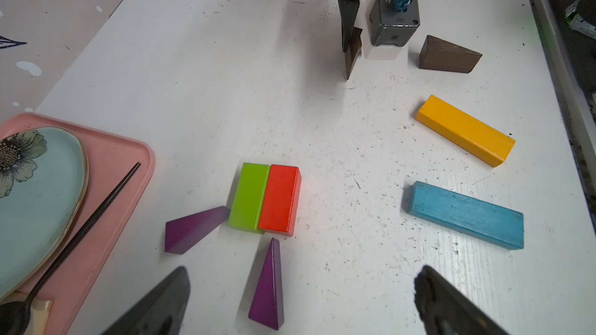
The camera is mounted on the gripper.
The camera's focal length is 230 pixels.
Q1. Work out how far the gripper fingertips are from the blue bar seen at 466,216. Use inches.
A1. 7 in

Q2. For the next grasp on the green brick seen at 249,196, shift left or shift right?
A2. left

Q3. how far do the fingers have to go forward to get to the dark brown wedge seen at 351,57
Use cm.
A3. 24 cm

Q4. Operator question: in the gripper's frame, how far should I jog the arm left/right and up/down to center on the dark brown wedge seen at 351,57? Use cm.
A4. right by 6 cm, up by 5 cm

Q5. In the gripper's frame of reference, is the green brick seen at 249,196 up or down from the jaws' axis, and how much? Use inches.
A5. down by 2 in

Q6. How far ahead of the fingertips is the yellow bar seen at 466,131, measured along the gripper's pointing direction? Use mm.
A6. 160 mm

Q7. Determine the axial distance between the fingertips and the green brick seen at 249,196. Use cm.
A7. 12 cm

